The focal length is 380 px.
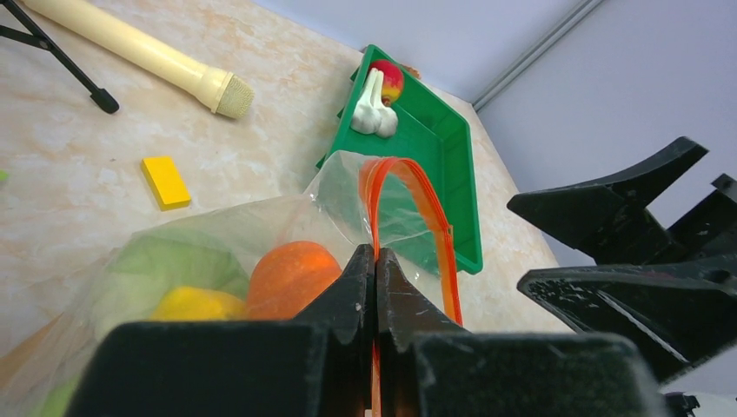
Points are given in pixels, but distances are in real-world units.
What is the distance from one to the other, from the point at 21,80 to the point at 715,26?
1023 millimetres

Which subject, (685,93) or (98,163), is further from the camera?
(685,93)

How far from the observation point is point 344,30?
74.6cm

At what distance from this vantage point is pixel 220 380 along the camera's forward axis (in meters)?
0.031

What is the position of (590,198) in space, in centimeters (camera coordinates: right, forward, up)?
(15.0, 26.0, 0.7)

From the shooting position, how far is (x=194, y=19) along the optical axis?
0.499 m

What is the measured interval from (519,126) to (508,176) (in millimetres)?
158

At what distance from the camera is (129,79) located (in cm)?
38.4

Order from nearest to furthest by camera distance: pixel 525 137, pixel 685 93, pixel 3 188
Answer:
pixel 3 188, pixel 685 93, pixel 525 137

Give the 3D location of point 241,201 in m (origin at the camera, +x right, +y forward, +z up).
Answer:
(-0.139, 0.392, 0.008)

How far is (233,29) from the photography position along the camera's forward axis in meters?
0.539

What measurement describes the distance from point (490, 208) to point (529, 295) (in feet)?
1.855

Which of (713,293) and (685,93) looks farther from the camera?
(685,93)

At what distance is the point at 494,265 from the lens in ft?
2.089

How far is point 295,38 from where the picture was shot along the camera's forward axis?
0.633 m

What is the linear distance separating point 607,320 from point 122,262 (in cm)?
32.7

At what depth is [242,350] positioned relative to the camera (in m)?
0.033
